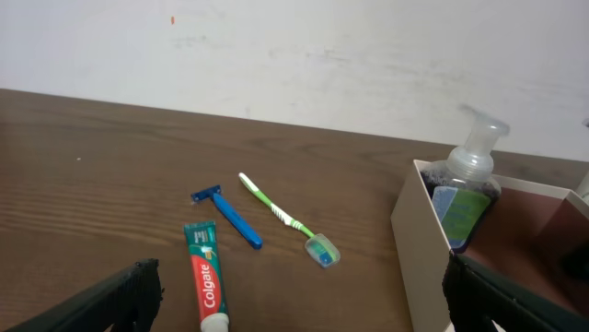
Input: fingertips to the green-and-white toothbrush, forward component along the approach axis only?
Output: 6.9 inches
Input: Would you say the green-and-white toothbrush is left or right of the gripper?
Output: right
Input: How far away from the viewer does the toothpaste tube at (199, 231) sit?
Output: 12.5 inches
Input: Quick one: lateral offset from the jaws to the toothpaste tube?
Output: 4.1 inches left
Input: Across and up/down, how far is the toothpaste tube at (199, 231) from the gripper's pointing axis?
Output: 4.1 inches left and 5.1 inches down
